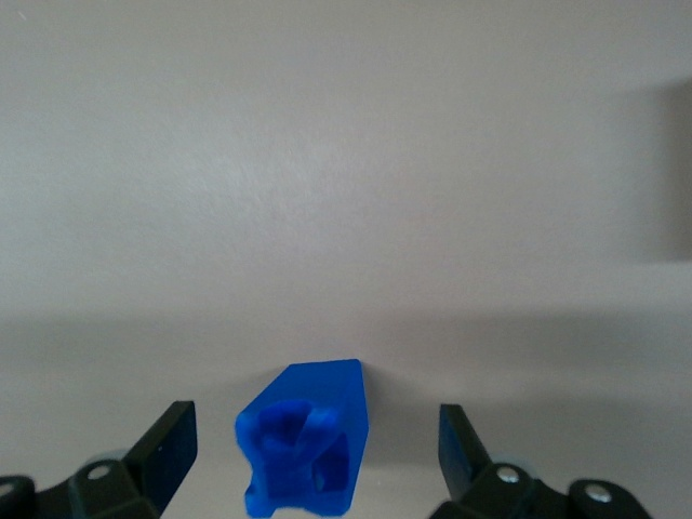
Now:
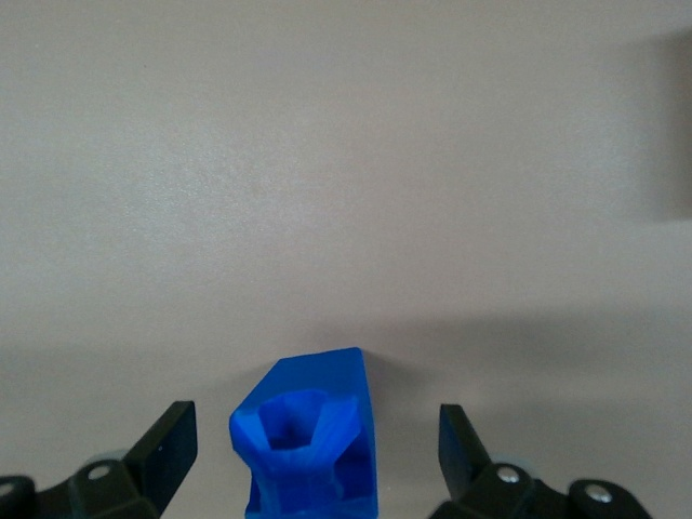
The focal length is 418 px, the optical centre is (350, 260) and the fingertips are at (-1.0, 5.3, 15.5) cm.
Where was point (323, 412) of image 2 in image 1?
[308, 421]
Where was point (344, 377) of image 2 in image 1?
[337, 389]
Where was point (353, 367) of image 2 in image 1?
[348, 378]
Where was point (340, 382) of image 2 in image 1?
[332, 393]
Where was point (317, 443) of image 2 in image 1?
[300, 446]
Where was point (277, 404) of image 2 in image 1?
[276, 410]
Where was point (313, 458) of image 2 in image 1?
[295, 459]
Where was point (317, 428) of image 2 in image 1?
[301, 434]
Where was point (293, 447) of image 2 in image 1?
[284, 448]
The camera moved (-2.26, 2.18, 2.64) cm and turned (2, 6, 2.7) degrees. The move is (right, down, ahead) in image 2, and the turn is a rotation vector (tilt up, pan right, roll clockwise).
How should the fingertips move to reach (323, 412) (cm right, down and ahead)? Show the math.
Match in image 1: (308, 421)
Lens distortion: small
Corrected for the turn = (308, 421) rotated by (-2, -6, -2.7) degrees = (270, 444)
Disparity in x = 270 - 323 = -53 px
Pixels from centre = 270 - 350 = -80 px
Depth = (focal length × move right - pixels from centre × move ahead) / disparity = (418 × (-2.26) - (-80) × 2.64) / (-53) = (-944.68 - (-211.2)) / (-53) = -733.48 / (-53) = 13.8 cm
Right of the camera = (x - centre x) × depth / focal length = (323 - 350) × 13.8 / 418 = -0.9 cm
Down from the camera = (y - centre y) × depth / focal length = (412 - 260) × 13.8 / 418 = 5.0 cm
From the fingertips = (right, down, depth) - fingertips = (-0.9, 5.0, 13.8) - (-1.0, 5.3, 15.5) = (0.1, -0.3, -1.7) cm
Would closing now pinch that exact spot? yes
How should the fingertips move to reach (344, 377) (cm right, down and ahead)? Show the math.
Match in image 1: (337, 389)
Lens distortion: small
Corrected for the turn = (337, 389) rotated by (-2, -6, -2.7) degrees = (299, 408)
Disparity in x = 299 - 344 = -45 px
Pixels from centre = 299 - 350 = -51 px
Depth = (focal length × move right - pixels from centre × move ahead) / disparity = (418 × (-2.26) - (-51) × 2.64) / (-45) = (-944.68 - (-134.64)) / (-45) = -810.04 / (-45) = 18.0 cm
Right of the camera = (x - centre x) × depth / focal length = (344 - 350) × 18.0 / 418 = -0.3 cm
Down from the camera = (y - centre y) × depth / focal length = (377 - 260) × 18.0 / 418 = 5.0 cm
From the fingertips = (right, down, depth) - fingertips = (-0.3, 5.0, 18.0) - (-1.0, 5.3, 15.5) = (0.7, -0.3, 2.5) cm
Would closing now pinch that exact spot? no
